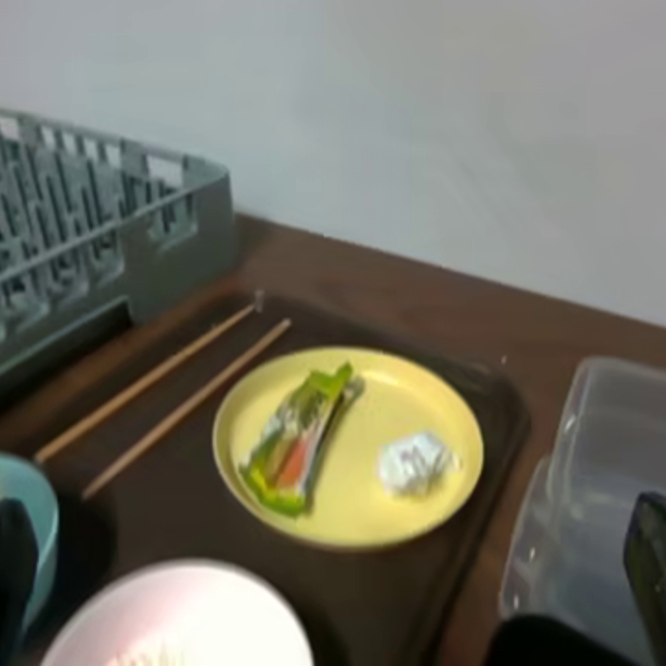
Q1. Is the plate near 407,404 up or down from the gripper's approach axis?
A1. Down

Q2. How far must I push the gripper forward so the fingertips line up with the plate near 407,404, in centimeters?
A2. 32.6 centimeters

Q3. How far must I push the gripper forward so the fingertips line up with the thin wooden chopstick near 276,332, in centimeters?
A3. 41.6 centimeters

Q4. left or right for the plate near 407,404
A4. Right

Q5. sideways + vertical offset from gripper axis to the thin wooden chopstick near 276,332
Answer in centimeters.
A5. Left 4.0 centimeters, down 15.3 centimeters

